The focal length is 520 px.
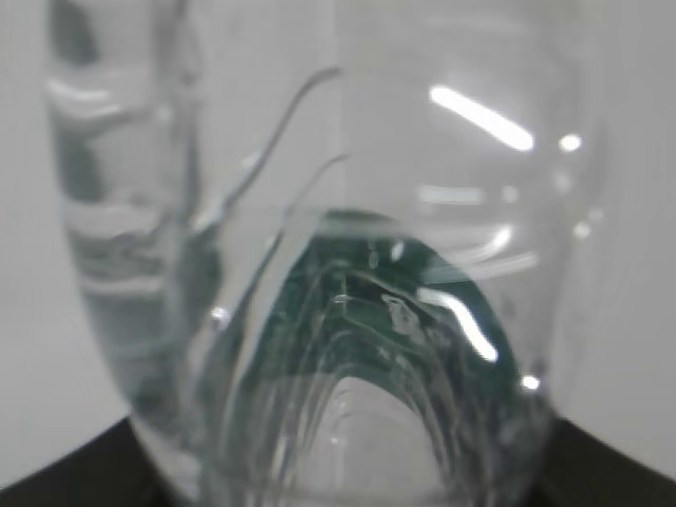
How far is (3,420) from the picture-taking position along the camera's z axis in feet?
0.839

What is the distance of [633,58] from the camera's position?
12.18 inches

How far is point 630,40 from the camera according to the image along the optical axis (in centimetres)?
31.1

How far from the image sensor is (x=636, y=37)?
12.20 inches
